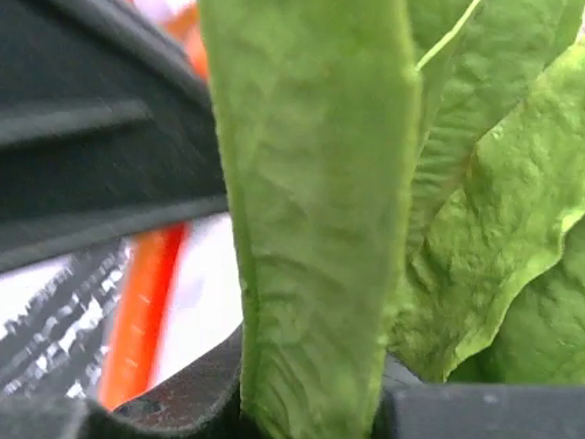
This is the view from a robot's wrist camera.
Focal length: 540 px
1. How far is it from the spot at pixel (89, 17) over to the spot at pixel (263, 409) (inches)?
2.7 in
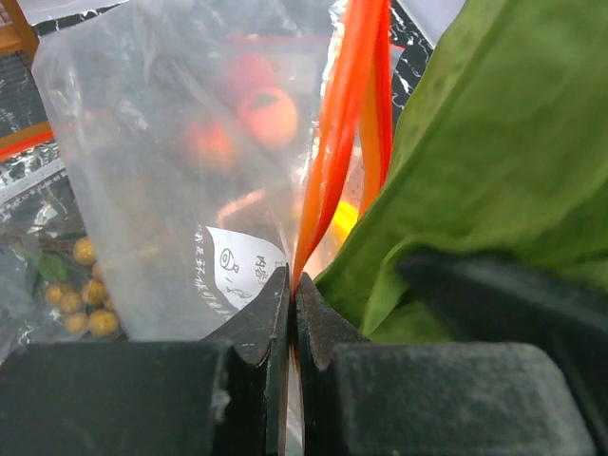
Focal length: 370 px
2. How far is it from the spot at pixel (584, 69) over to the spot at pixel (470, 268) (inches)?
1.7 in
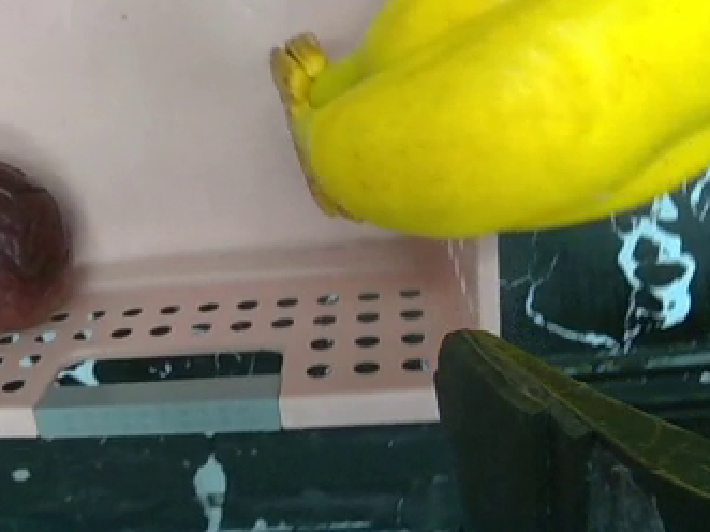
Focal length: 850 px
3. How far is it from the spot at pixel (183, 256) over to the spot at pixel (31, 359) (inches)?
2.8 in
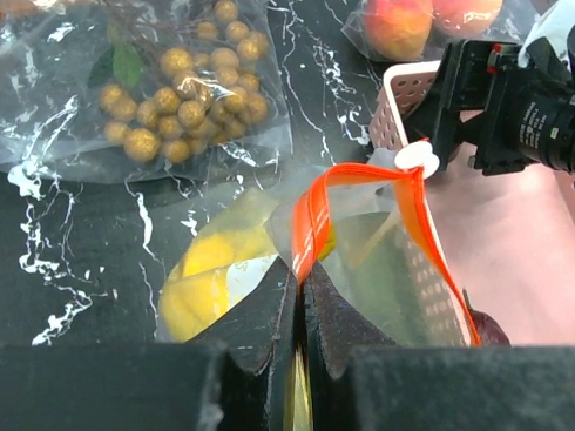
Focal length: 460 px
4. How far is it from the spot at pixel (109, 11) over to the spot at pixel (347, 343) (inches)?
16.6 in
